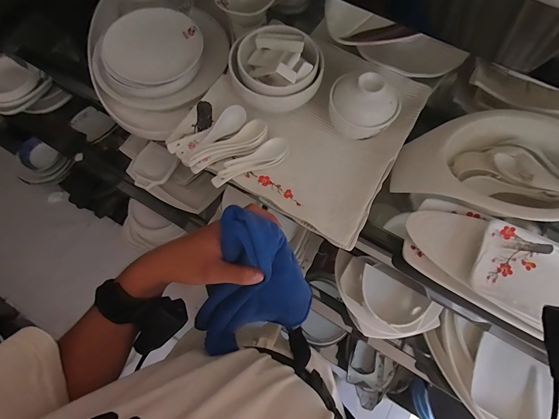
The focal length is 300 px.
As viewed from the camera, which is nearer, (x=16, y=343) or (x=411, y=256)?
(x=16, y=343)

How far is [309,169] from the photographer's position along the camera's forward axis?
1.646 ft

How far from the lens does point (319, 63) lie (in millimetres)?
472

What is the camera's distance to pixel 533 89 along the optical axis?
0.516 metres

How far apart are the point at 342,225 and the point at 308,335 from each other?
28.19 inches

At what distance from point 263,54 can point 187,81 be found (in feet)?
0.542

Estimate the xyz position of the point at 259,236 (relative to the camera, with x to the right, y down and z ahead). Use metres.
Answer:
(-0.019, 0.026, 0.288)

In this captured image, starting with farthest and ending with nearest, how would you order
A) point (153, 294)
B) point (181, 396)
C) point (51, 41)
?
1. point (51, 41)
2. point (153, 294)
3. point (181, 396)

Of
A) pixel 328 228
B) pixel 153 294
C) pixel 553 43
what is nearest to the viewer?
pixel 153 294

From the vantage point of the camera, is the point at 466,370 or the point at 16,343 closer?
the point at 16,343

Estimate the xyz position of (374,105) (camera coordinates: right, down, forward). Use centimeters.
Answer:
(13.9, -15.2, 44.0)

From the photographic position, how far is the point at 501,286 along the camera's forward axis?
416 mm

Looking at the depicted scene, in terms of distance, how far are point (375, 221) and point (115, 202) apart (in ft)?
4.007

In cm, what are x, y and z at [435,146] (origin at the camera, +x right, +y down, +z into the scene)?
(25.2, -10.2, 48.4)

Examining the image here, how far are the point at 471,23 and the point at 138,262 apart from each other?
64.4cm

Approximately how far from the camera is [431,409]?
3.372ft

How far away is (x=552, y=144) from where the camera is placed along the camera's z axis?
0.449 metres

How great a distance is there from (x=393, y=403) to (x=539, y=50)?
127.3 cm

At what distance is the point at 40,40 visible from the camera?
2.641ft

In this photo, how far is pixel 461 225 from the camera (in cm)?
46.1

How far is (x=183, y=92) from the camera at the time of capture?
0.571 metres

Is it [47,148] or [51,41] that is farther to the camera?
[47,148]

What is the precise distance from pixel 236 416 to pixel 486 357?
642 millimetres
